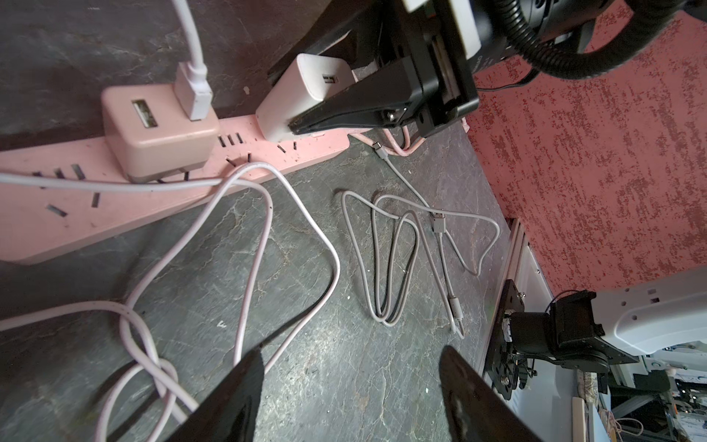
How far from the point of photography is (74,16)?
15.6cm

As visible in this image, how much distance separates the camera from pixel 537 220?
0.62m

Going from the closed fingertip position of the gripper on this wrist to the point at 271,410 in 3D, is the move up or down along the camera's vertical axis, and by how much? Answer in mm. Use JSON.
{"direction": "down", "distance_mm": 77}

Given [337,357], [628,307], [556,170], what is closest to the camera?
[337,357]

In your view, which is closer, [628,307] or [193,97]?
[193,97]

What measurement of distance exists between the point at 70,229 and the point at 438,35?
0.662ft

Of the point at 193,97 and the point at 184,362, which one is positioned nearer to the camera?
the point at 193,97

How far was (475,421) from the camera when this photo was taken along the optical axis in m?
0.07

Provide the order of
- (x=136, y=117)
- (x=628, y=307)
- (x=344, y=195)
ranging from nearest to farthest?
(x=136, y=117) < (x=344, y=195) < (x=628, y=307)

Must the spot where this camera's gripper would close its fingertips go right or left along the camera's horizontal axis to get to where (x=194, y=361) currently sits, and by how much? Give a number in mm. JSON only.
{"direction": "left", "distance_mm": 98}

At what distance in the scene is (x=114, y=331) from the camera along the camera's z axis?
0.14m

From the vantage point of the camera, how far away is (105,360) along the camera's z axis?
5.18 inches

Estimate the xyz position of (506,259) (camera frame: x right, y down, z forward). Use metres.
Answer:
(0.335, 0.080, 0.533)

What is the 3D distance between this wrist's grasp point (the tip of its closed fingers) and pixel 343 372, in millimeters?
147

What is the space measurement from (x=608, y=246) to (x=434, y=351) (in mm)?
549

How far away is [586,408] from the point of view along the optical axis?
0.57 meters

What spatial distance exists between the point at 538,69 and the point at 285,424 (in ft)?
0.87

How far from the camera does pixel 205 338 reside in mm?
162

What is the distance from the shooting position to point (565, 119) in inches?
19.91

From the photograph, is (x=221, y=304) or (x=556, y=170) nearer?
(x=221, y=304)

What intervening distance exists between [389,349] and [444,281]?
14.3 cm

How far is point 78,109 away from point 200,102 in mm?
105

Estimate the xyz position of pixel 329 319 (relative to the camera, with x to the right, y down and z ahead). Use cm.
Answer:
(-1.9, 8.4, 22.3)

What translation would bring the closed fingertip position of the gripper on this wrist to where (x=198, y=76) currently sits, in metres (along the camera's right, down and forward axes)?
(-0.061, -0.104, 0.004)

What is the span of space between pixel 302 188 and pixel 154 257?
12.3 cm

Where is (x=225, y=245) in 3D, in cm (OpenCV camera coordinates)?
(-9.2, 1.8, 18.2)

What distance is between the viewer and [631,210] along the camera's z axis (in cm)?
51.0
